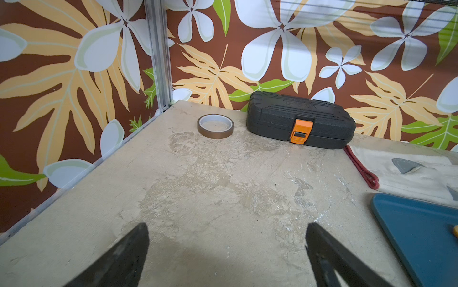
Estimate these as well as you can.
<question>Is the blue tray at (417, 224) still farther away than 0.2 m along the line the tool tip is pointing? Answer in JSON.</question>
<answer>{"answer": false}</answer>
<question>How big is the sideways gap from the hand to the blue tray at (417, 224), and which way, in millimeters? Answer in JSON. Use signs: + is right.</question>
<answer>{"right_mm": 284}</answer>
